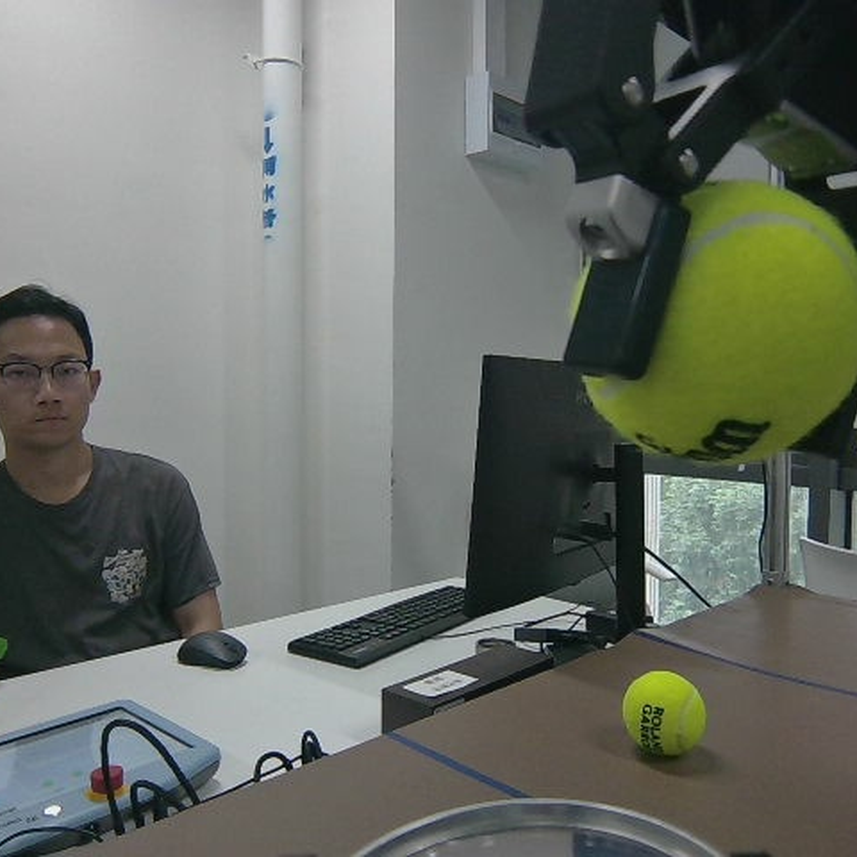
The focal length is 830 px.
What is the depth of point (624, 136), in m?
0.162
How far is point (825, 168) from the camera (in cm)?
20.7
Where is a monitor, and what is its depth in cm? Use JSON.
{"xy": [557, 481], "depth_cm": 112.6}
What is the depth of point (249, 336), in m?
2.546
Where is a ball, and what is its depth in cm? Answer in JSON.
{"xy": [763, 340], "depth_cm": 16.8}
